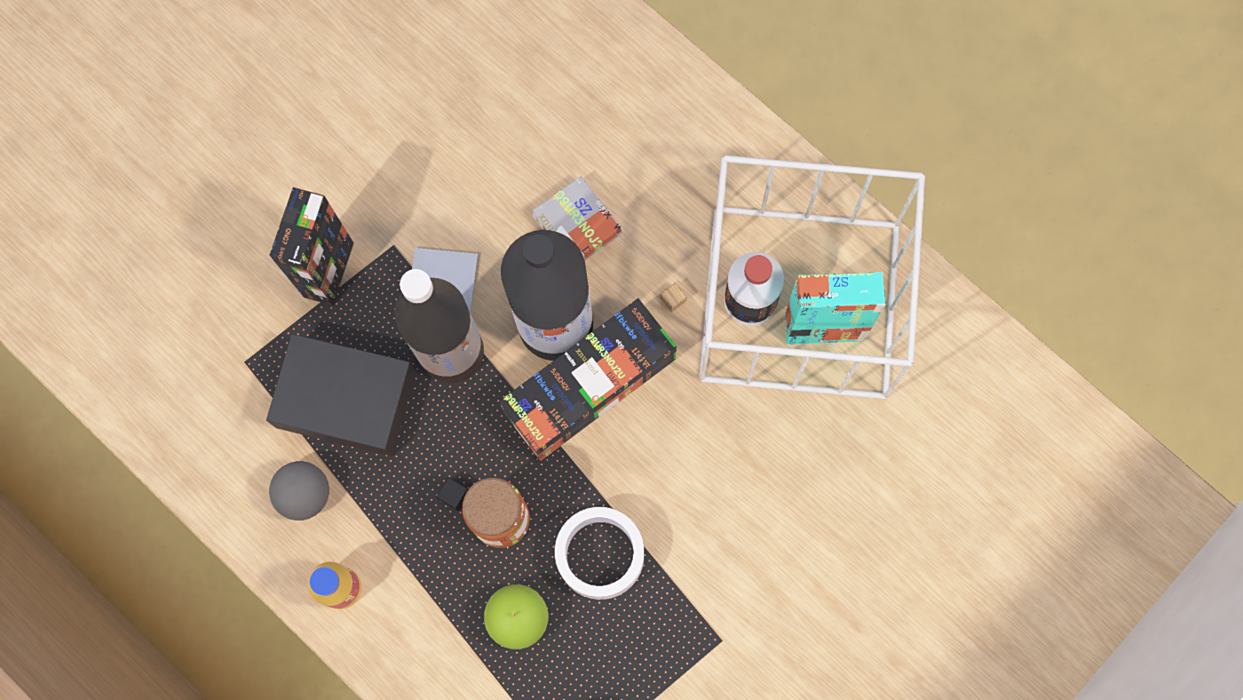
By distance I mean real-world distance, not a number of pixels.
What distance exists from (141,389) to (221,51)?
1.394 feet

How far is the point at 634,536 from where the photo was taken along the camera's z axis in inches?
69.92

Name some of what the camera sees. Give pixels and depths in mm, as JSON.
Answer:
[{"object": "box", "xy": [834, 307], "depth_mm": 1708}]

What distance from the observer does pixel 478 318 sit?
6.185 feet

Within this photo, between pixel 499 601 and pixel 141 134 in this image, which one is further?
pixel 141 134

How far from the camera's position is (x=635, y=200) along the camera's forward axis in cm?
191.4

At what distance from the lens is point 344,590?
174.1 cm

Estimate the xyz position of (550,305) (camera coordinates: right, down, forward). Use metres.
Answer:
(-0.073, -0.046, 1.638)

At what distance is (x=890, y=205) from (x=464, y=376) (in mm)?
954

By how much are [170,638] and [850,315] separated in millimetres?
1230

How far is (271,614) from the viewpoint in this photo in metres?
2.416

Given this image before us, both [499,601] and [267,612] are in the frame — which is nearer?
[499,601]

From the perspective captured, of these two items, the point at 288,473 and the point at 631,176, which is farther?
the point at 631,176

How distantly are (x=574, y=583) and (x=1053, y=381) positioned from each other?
1.964 ft

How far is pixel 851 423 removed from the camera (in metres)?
1.851

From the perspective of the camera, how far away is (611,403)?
1.833 meters

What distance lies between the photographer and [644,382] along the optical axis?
185.7 centimetres

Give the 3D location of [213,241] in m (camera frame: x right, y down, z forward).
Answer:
(-0.484, -0.129, 1.911)
